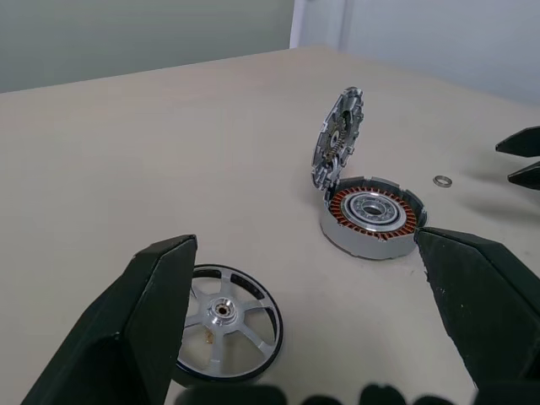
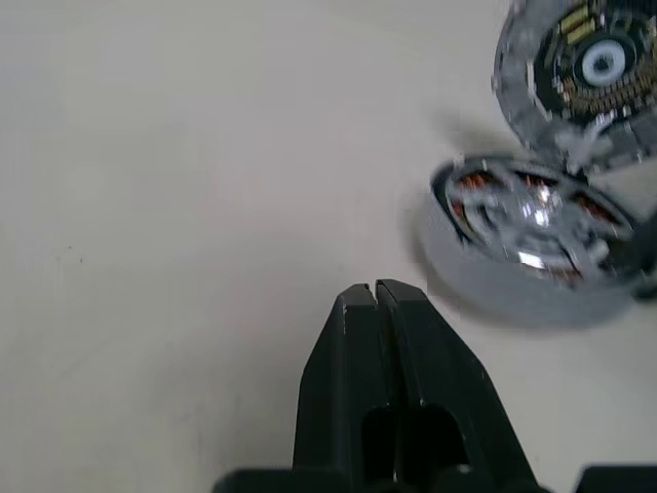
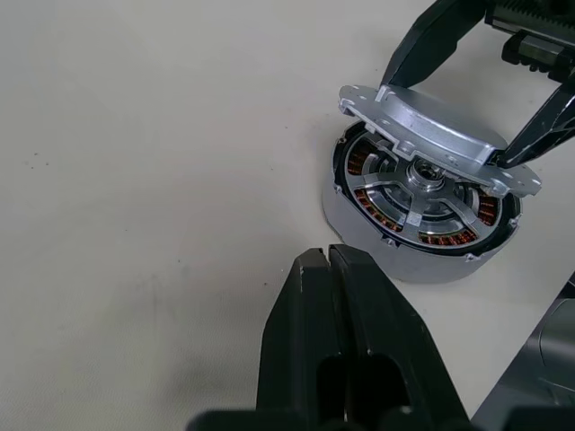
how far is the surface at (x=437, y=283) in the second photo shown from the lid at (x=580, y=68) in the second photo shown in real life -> About 0.122 meters.
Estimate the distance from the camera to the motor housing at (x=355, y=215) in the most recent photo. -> About 0.152 meters.
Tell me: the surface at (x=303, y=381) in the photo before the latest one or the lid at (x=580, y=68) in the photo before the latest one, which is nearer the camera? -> The surface at (x=303, y=381) in the photo before the latest one.
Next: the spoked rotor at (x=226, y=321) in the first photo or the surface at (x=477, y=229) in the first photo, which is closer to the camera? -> The spoked rotor at (x=226, y=321) in the first photo.
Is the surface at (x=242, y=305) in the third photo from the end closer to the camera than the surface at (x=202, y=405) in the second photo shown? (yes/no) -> No.
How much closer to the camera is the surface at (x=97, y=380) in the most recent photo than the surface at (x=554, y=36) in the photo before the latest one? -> 0.072 meters.
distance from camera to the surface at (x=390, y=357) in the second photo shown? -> About 0.071 meters.
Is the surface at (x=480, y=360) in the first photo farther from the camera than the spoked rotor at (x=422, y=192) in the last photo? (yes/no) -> No.
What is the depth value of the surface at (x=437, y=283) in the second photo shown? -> About 0.180 meters.
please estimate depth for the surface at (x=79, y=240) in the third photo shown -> About 0.139 meters.
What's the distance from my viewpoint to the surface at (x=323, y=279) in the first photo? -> About 0.237 meters.
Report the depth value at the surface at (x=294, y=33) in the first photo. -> About 1.030 meters.
